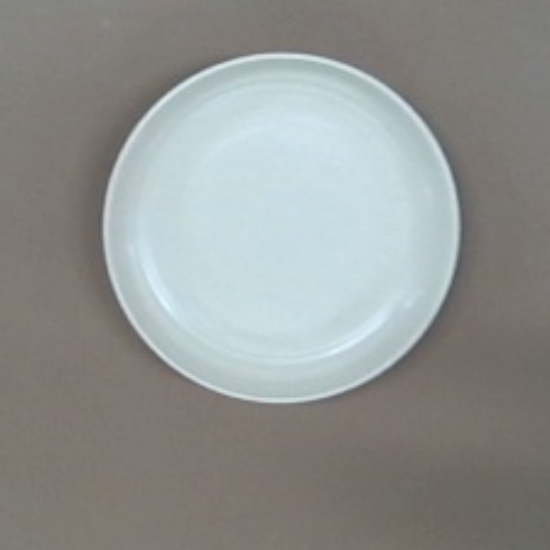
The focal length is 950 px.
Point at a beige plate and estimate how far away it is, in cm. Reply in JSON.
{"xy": [281, 227], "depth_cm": 55.1}
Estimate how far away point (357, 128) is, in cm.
53.2
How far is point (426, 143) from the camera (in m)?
0.52
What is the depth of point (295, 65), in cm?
51.9
